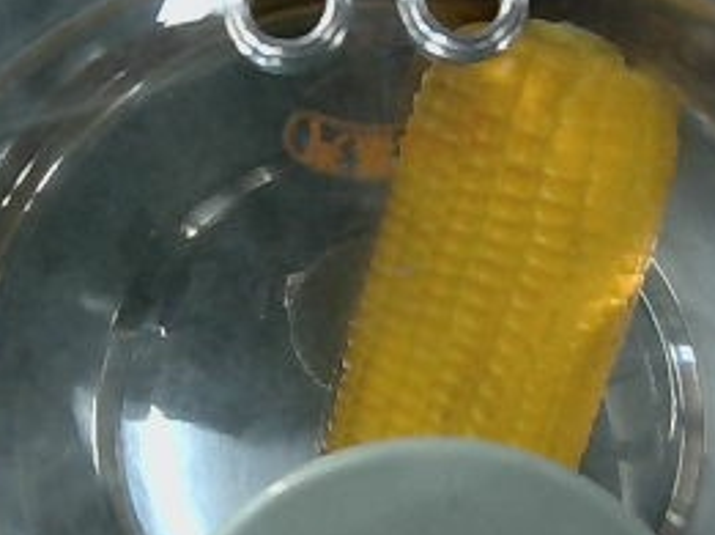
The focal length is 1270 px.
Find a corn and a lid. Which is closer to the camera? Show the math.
Corn: pixel (541, 149), depth ~ 22.0 cm
Lid: pixel (1, 272), depth ~ 24.8 cm
Comparison: 22.0 < 24.8
Answer: corn
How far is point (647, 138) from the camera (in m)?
0.224
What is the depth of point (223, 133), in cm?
25.6
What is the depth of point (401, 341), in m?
0.230
